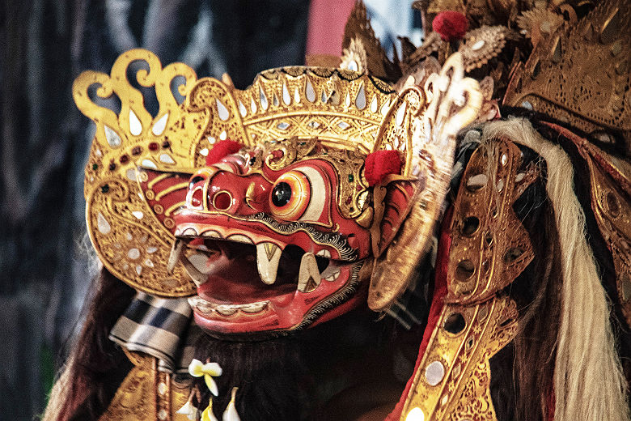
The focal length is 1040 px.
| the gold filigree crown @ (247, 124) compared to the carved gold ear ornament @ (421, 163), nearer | carved gold ear ornament |
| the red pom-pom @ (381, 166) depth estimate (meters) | 1.29 |
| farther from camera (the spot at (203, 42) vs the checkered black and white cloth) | spot at (203, 42) |
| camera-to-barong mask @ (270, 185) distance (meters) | 1.33 |
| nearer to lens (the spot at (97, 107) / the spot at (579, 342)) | spot at (579, 342) |
